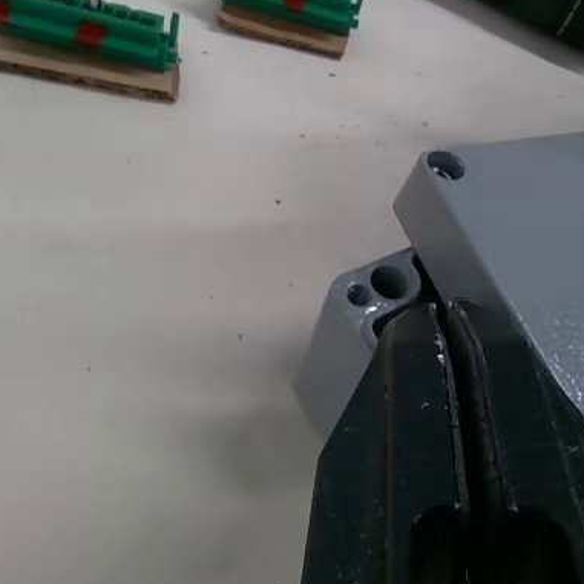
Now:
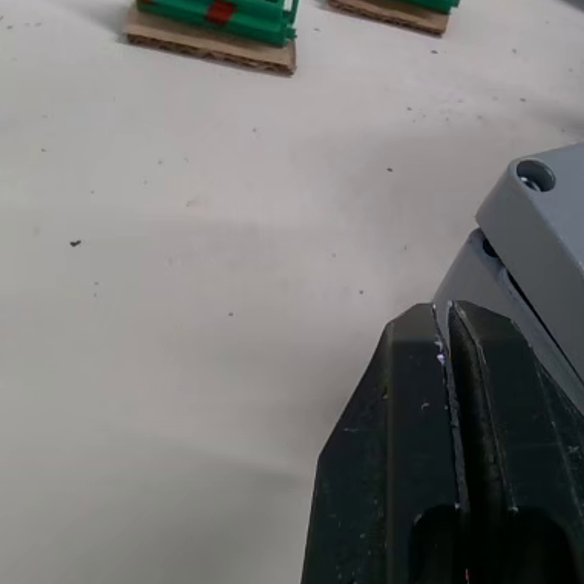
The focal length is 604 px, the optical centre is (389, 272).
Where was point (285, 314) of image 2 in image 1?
[153, 368]
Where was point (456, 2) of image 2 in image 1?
[354, 23]
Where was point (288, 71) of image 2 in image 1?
[170, 98]
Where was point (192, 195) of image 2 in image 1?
[51, 237]
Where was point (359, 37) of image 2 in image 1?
[251, 60]
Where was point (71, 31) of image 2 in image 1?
out of view
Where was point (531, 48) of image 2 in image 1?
[434, 70]
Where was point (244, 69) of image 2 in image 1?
[120, 96]
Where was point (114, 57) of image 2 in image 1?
out of view
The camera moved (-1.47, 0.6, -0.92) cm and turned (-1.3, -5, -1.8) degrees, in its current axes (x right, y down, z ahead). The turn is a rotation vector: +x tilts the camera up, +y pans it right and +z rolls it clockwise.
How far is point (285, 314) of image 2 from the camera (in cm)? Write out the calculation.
Match in image 1: (153, 368)
Lens distortion: small
Corrected for the turn = (153, 368) rotated by (1.3, 5, 1.8) degrees = (210, 345)
Parallax in x = 210 - 285 = -75 px
Pixels from centre = 210 - 389 = -179 px
Depth = (focal length * move right - pixels from centre * move ahead) / parallax = (604 * (-1.47) - (-179) * (-0.92)) / (-75) = (-887.88 - 164.68) / (-75) = -1052.56 / (-75) = 14.0 cm
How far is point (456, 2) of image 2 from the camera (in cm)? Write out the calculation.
Match in image 1: (354, 23)
Lens distortion: small
Corrected for the turn = (354, 23) rotated by (1.3, 5, 1.8) degrees = (415, 7)
Parallax in x = 415 - 456 = -41 px
Pixels from centre = 415 - 389 = 26 px
Depth = (focal length * move right - pixels from centre * move ahead) / parallax = (604 * (-1.47) - 26 * (-0.92)) / (-41) = (-887.88 - (-23.92)) / (-41) = -863.96 / (-41) = 21.1 cm
